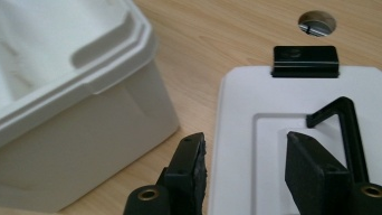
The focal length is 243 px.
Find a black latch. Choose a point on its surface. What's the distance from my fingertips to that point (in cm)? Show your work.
Where the fingertips would meet: at (245, 153), depth ≈ 11.2 cm
Black latch: at (305, 62), depth ≈ 25.3 cm
Forward = object depth - fingertip depth = 25.3 - 11.2 = 14.1 cm
Right of the fingertips ≈ 7.4 cm
Down from the fingertips ≈ -8.4 cm
Distance = √(forward² + right² + down²) = √(14.1² + 7.4² + (-8.4)²) = 18.0 cm
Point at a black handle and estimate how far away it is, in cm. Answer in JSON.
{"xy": [343, 119], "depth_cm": 18.3}
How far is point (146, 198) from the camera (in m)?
0.068
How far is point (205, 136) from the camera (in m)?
0.261
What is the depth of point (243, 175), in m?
0.226
